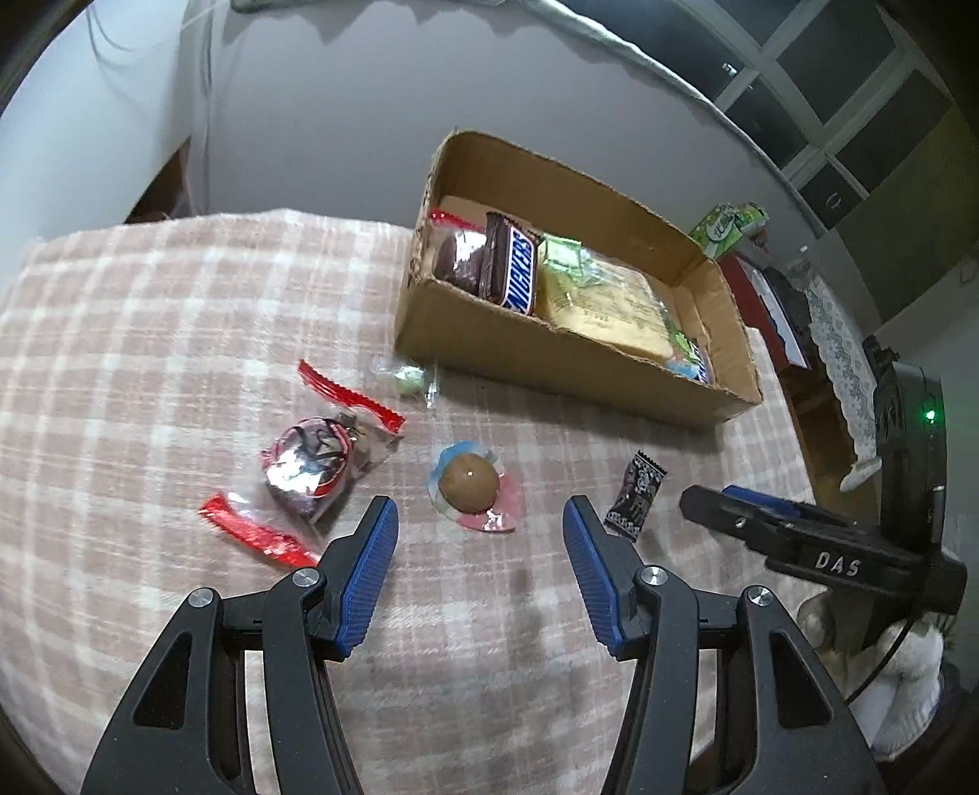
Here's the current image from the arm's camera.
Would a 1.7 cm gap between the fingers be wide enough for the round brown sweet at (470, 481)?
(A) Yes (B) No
(B)
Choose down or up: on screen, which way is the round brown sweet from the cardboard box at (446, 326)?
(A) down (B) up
(A)
